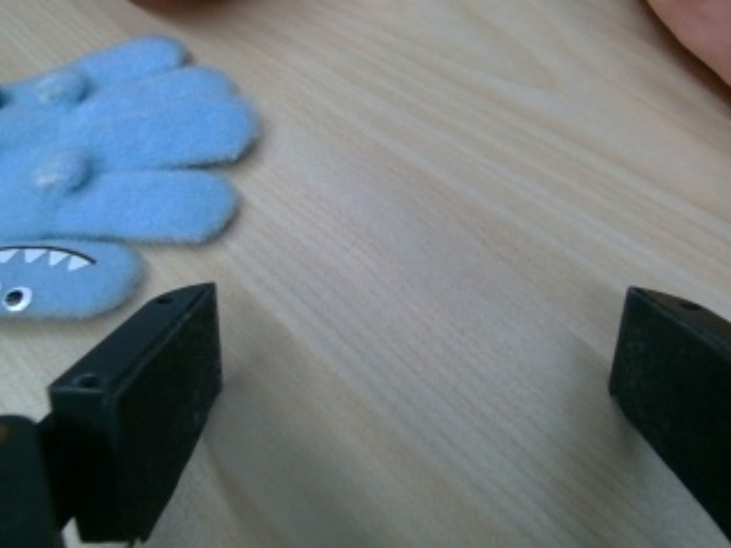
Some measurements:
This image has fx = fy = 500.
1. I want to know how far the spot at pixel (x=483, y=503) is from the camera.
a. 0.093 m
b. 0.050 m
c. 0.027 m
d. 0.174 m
a
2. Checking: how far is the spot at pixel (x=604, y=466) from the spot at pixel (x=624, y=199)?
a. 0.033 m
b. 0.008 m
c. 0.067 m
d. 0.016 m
c
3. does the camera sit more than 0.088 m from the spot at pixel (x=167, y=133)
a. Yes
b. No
a
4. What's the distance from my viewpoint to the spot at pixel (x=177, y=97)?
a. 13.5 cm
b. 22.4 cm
a
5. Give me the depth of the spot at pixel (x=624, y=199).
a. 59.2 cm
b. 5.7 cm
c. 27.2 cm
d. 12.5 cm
d
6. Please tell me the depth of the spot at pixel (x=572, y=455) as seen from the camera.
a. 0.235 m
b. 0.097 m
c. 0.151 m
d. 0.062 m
b
